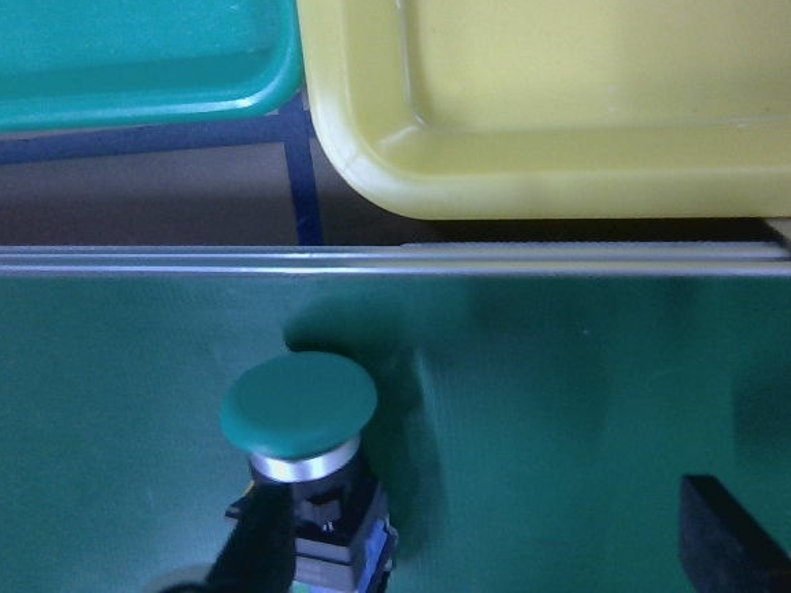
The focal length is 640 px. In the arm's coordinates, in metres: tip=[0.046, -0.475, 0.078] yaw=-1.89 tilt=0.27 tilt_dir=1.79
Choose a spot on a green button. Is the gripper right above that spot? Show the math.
Green button: at (298, 405)
Spot straight below the gripper: (490, 467)
Offset right in the image ≈ -0.047 m
Offset up in the image ≈ 0.021 m
Image right, in the arm's axes = (cos(yaw), sin(yaw)) = (cos(-1.89), sin(-1.89)) = (-0.314, -0.949)
Image up, in the arm's axes = (-sin(yaw), cos(yaw)) = (0.949, -0.314)
Move = offset right · image right + offset up · image up = -0.047 · (-0.314, -0.949) + 0.021 · (0.949, -0.314) = (0.035, 0.038) m
New position = tip + move = (0.046, -0.475) + (0.035, 0.038) = (0.081, -0.437) m
Distance to move = √(0.035² + 0.038²) = 0.052 m
Lined up (within 0.02 m)? 0.052 ≥ 0.02, so no
